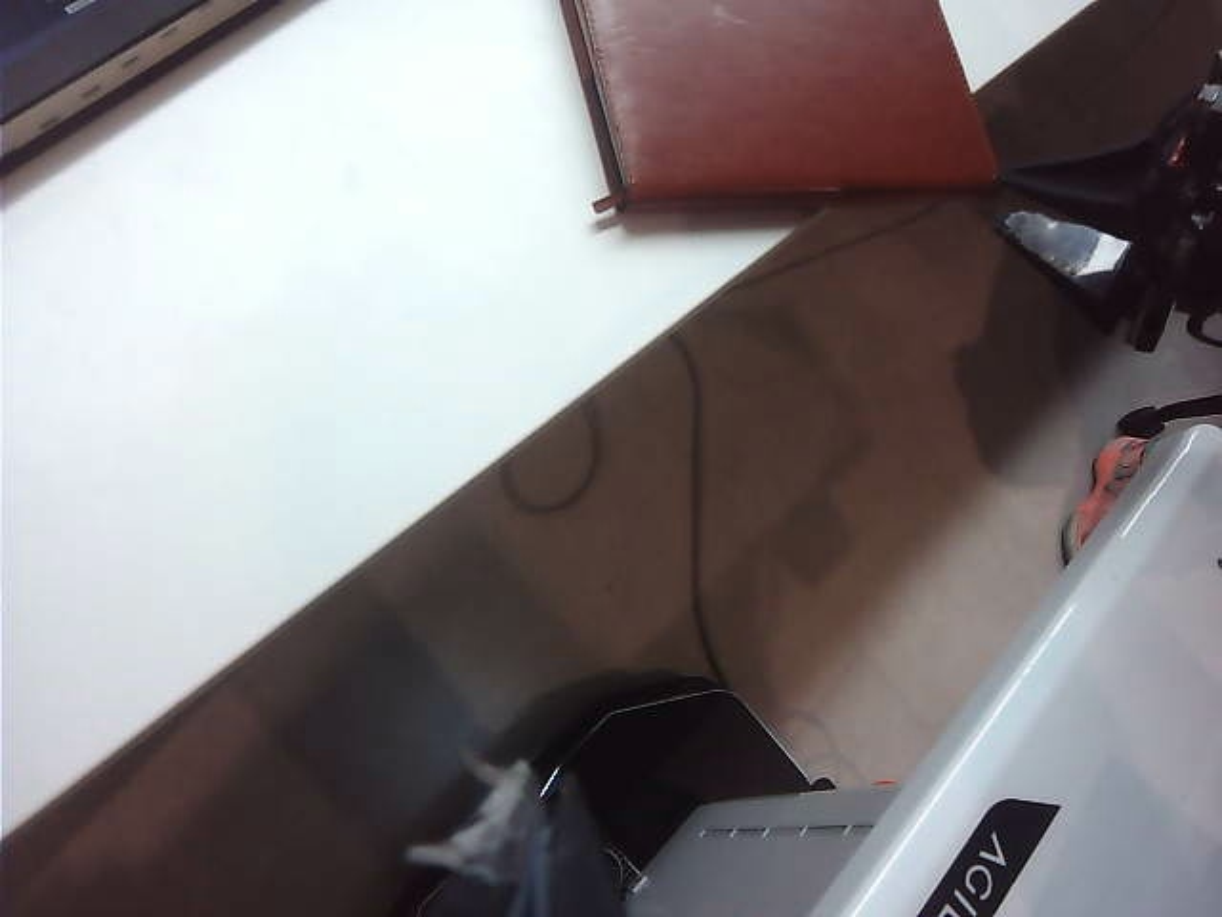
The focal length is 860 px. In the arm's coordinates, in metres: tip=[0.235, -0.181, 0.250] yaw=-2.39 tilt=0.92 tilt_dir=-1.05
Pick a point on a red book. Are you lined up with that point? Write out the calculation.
Red book: pixel (783, 98)
Going straight down, the gripper lands at: (352, 805)
Offset right in the image ≈ 0.140 m
Offset up in the image ≈ 0.323 m
Image right, in the arm's axes = (cos(yaw), sin(yaw)) = (cos(-2.39), sin(-2.39)) = (-0.731, -0.683)
Image up, in the arm's axes = (-sin(yaw), cos(yaw)) = (0.683, -0.731)
Move = offset right · image right + offset up · image up = 0.140 · (-0.731, -0.683) + 0.323 · (0.683, -0.731) = (0.118, -0.332) m
Goal = tip + move = (0.235, -0.181) + (0.118, -0.332) = (0.353, -0.513) m
Length of the move = √(0.118² + (-0.332)²) = 0.352 m
Lined up (within 0.02 m)? 0.352 ≥ 0.02, so no
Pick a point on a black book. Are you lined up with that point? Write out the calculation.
Black book: pixel (96, 46)
Going straight down, the gripper lands at: (352, 805)
Offset right in the image ≈ -0.140 m
Offset up in the image ≈ 0.249 m
Image right, in the arm's axes = (cos(yaw), sin(yaw)) = (cos(-2.39), sin(-2.39)) = (-0.731, -0.683)
Image up, in the arm's axes = (-sin(yaw), cos(yaw)) = (0.683, -0.731)
Move = offset right · image right + offset up · image up = -0.140 · (-0.731, -0.683) + 0.249 · (0.683, -0.731) = (0.272, -0.086) m
Goal = tip + move = (0.235, -0.181) + (0.272, -0.086) = (0.507, -0.267) m
Length of the move = √(0.272² + (-0.086)²) = 0.285 m
Lined up (within 0.02 m)? 0.285 ≥ 0.02, so no
